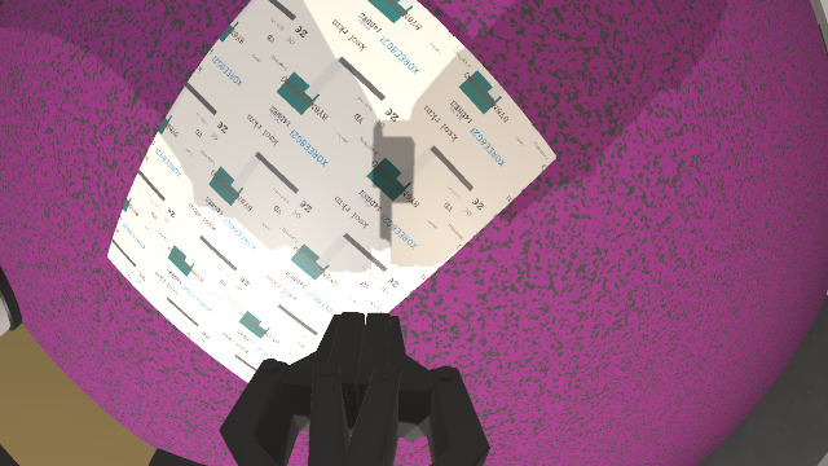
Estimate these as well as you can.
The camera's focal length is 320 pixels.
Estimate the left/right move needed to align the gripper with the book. 2.2 cm to the left, roughly.
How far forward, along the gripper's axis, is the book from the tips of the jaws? About 4.1 cm, forward only.
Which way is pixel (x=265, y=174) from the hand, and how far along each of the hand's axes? Move the gripper 4.5 cm to the left, 5.2 cm up and 4.0 cm forward.
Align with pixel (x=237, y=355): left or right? Pretty sure it's left.
